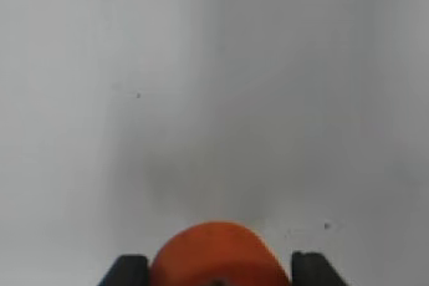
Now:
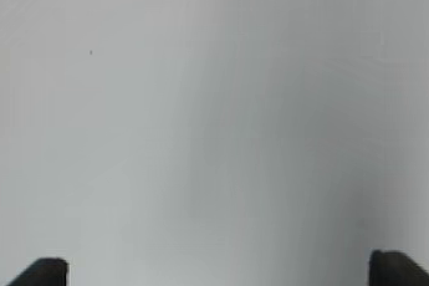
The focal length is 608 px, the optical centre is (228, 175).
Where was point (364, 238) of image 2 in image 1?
out of view
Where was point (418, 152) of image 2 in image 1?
out of view
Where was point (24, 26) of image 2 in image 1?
out of view
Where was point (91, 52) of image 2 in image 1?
out of view
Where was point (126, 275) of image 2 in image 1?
out of view
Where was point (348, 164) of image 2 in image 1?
out of view
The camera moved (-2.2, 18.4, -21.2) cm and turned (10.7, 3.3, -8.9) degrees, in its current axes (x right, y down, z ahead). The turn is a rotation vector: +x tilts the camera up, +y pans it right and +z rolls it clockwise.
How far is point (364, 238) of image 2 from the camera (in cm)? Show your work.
Match in image 1: out of view, so can't triangulate
Depth by eye: about 34.0 cm
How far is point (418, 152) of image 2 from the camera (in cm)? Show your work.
Match in image 1: out of view, so can't triangulate
Depth by eye: about 34.4 cm
